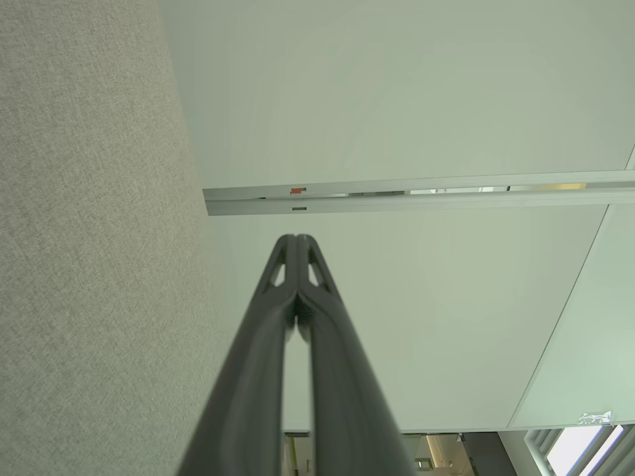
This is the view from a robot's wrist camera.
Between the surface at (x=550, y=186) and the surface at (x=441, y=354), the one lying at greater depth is the surface at (x=441, y=354).
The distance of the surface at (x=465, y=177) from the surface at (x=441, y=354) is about 0.594 m.
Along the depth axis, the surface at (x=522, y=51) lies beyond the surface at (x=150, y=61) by 0.340 m.
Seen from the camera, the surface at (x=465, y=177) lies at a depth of 0.756 m.
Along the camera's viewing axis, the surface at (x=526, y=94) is 0.667 m out.
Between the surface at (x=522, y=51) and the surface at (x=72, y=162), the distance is 0.767 m.
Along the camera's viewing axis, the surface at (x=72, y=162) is 0.180 m out.
